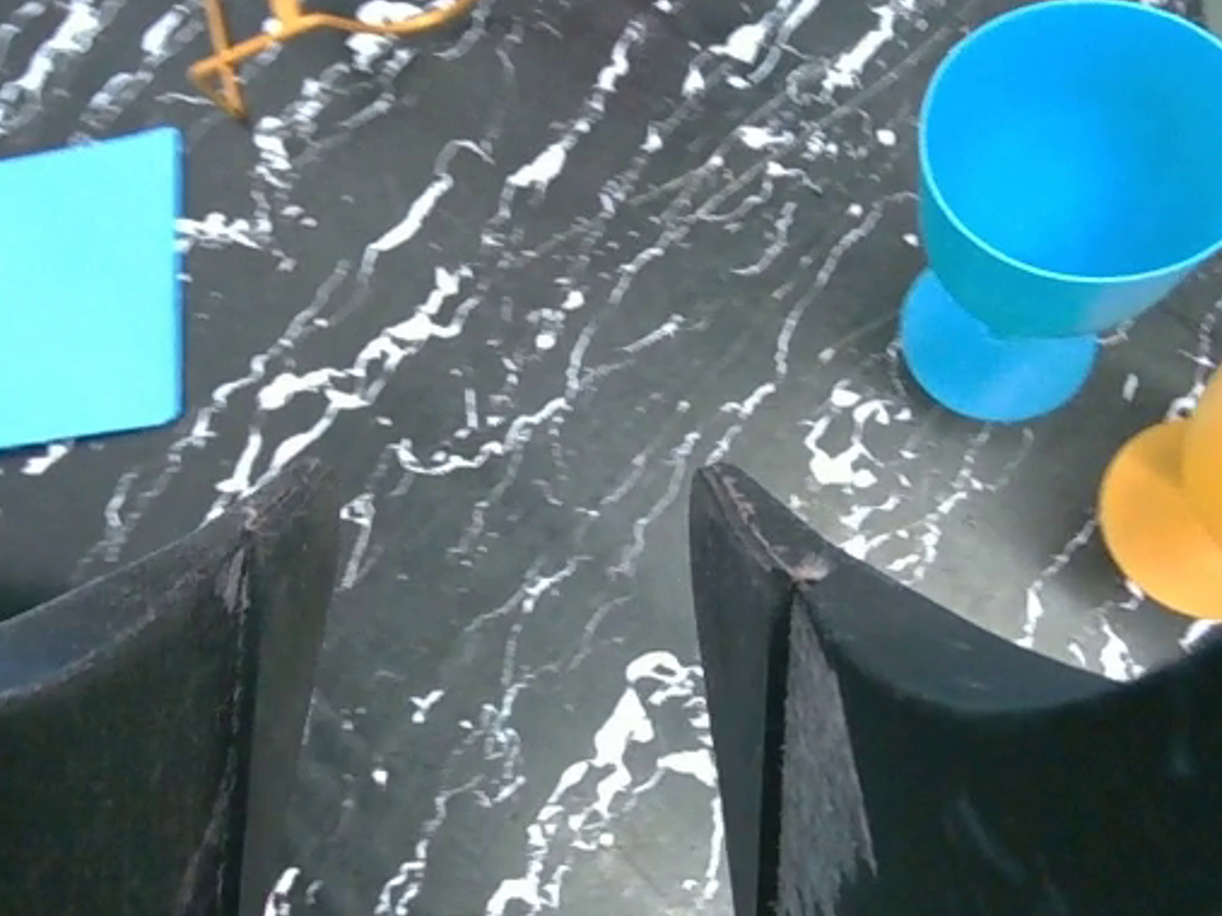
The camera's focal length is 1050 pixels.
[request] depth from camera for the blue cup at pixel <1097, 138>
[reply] around 31.3 centimeters
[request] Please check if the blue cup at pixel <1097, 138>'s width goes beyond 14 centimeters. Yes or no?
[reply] no
